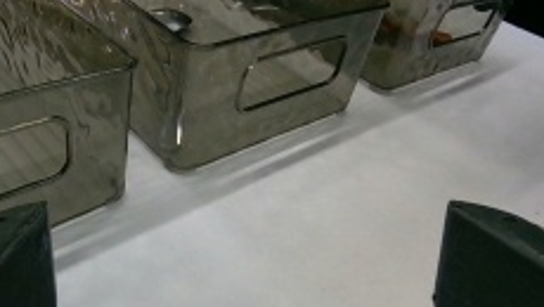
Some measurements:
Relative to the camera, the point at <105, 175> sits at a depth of 22.7 cm.
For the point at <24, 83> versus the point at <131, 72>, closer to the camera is the point at <131, 72>.
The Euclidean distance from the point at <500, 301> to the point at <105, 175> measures 18.3 cm.
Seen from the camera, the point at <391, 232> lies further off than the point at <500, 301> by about 19.3 cm.
